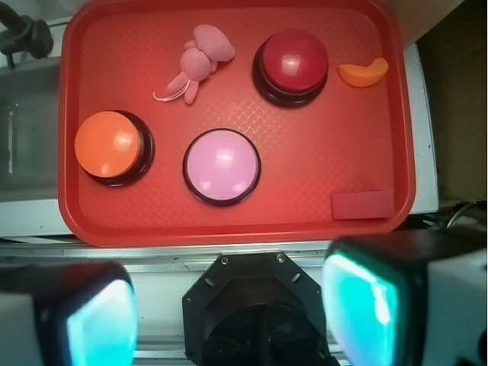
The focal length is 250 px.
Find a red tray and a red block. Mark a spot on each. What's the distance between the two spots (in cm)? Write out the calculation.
Red tray: at (305, 199), depth: about 29.2 cm
Red block: at (364, 205), depth: about 28.5 cm
Difference in the image plane: about 6.7 cm
Depth difference = 29.2 - 28.5 = 0.7 cm
Straight-line distance = sqrt(difference in the image plane^2 + depth difference^2) = sqrt(6.7^2 + 0.7^2) = 6.7 cm
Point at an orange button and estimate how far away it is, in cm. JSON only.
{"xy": [108, 145], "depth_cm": 25.7}
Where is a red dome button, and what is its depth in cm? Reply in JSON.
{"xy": [293, 62], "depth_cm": 26.4}
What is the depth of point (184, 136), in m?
0.296
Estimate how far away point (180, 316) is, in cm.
28.1
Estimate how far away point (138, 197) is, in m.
0.290
